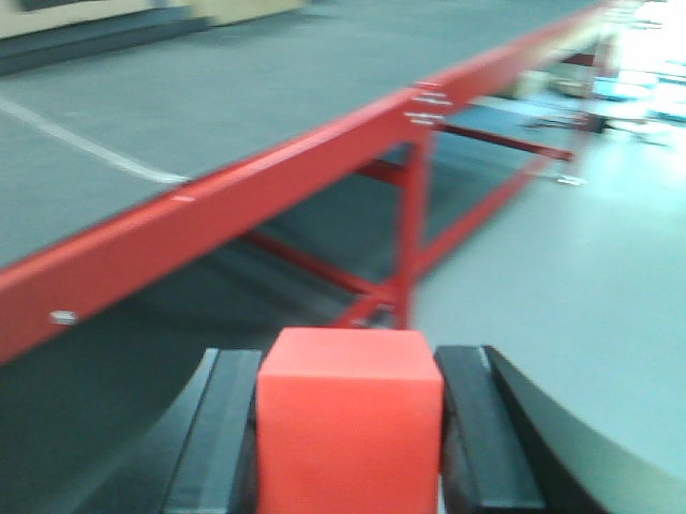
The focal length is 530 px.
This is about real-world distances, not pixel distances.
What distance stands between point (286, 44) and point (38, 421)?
122.8 cm

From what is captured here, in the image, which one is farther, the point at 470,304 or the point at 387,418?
the point at 470,304

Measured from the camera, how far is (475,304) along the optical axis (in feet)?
5.600

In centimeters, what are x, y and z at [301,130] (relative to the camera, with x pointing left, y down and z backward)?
(7.1, -19.0, -94.2)

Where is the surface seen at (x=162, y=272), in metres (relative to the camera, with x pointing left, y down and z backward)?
(0.234, 0.048, -0.692)

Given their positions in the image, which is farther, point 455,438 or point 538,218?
point 538,218

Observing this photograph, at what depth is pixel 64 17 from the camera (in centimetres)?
135.8

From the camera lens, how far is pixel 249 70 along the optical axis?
130.1 cm

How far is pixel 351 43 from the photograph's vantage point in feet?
4.920

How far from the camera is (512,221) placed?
2.137 metres

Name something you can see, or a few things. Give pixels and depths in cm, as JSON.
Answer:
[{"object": "red rail", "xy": [268, 177], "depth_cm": 83.3}, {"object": "magnetic block", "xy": [348, 427], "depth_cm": 10.0}]

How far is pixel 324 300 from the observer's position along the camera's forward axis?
1750 mm

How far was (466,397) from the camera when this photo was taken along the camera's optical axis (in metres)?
0.097

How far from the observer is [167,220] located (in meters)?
0.715

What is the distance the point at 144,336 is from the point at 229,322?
0.264 m

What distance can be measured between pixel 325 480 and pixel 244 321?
5.355ft

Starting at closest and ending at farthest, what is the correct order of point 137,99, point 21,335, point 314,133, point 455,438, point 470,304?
1. point 455,438
2. point 21,335
3. point 314,133
4. point 137,99
5. point 470,304

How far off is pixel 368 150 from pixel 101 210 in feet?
1.634
